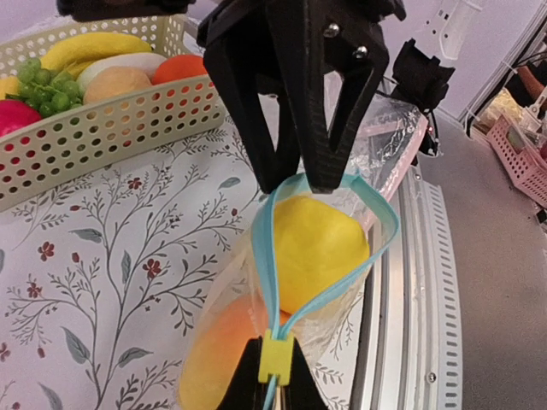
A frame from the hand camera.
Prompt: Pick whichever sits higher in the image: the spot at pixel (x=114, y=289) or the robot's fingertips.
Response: the spot at pixel (x=114, y=289)

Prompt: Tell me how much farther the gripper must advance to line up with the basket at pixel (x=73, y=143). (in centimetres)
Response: 14.2

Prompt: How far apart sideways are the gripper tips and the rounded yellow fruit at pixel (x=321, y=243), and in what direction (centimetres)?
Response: 2.6 right

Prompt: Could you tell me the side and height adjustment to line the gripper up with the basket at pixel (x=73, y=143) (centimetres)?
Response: 16.7 left / 4.4 up

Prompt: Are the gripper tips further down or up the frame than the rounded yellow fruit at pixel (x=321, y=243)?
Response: down

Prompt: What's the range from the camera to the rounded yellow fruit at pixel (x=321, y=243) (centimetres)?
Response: 14.9

